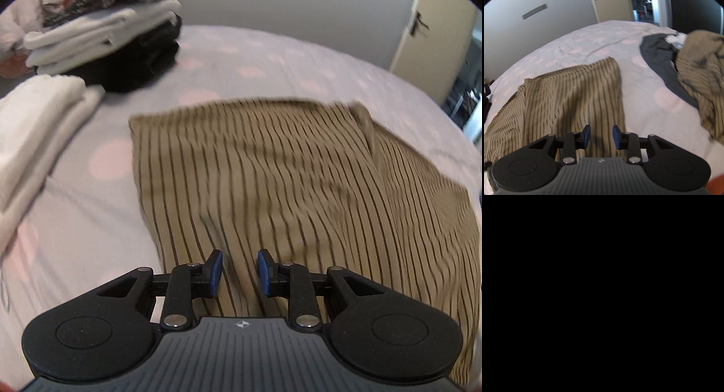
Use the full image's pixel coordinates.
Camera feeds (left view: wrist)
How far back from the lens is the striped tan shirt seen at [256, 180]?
20.5 centimeters

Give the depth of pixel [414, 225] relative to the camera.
23.7 centimeters

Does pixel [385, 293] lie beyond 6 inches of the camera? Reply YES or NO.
NO

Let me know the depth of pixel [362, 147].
28.4 centimeters

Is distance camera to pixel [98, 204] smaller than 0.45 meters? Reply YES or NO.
YES

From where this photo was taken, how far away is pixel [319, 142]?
28.5 centimeters

